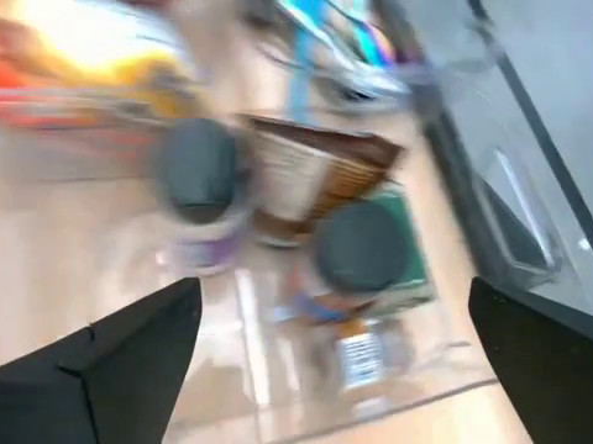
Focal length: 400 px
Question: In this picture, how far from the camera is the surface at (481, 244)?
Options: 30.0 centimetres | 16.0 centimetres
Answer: 30.0 centimetres

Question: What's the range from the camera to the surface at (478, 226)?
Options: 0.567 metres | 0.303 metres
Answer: 0.303 metres

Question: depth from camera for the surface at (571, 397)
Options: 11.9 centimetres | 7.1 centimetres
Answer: 7.1 centimetres

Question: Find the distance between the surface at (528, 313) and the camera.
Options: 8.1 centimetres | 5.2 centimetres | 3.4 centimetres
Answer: 8.1 centimetres

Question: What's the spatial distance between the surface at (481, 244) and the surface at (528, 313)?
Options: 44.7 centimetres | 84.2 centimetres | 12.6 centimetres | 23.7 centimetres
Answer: 23.7 centimetres

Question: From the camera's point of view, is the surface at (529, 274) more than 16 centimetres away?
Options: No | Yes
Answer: Yes

